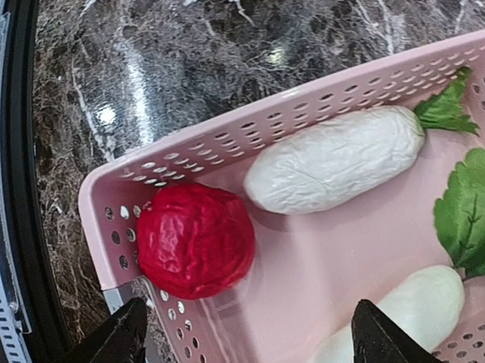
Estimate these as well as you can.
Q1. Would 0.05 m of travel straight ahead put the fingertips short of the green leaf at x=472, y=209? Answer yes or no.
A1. yes

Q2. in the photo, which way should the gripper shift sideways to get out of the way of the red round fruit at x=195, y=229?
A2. right

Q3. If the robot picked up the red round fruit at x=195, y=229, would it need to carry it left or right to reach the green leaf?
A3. right

